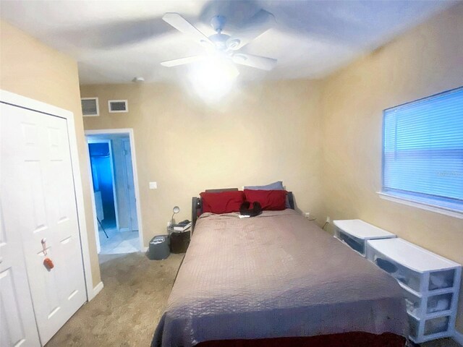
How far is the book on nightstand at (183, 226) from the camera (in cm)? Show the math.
Opposite edges: (173, 230), (191, 222)
Real span: about 29.5 cm
Span in the image = sqrt((191 - 173)^2 + (230 - 222)^2) = 20 px
Focal length: about 210 px
Depth = focal length * real span / span in the image = 210 * 29.5 / 20 = 309.8 cm
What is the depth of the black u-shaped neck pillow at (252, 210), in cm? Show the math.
Opposite edges: (239, 209), (262, 209)
Real span: about 31.3 cm
Span in the image = 262 - 239 = 23 px
Depth = focal length * real span / span in the image = 210 * 31.3 / 23 = 285.8 cm
